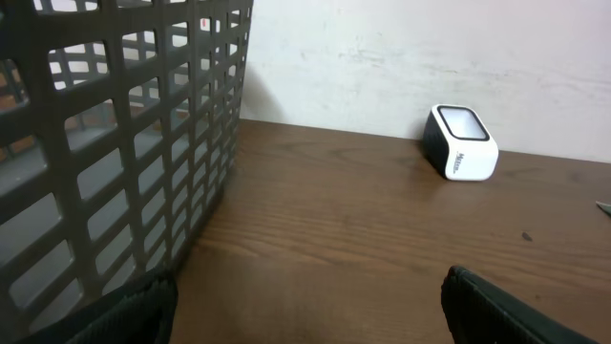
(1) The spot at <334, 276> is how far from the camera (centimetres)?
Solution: 31.0 centimetres
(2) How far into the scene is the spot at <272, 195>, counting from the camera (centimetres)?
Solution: 41.4 centimetres
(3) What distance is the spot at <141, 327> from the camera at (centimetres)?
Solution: 8.0 centimetres
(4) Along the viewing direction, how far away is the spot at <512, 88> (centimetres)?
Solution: 57.4 centimetres
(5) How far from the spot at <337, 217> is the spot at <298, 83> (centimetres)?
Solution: 29.7 centimetres
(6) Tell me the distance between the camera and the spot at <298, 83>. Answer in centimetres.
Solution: 57.9 centimetres
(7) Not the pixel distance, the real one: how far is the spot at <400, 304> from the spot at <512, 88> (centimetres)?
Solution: 49.6 centimetres
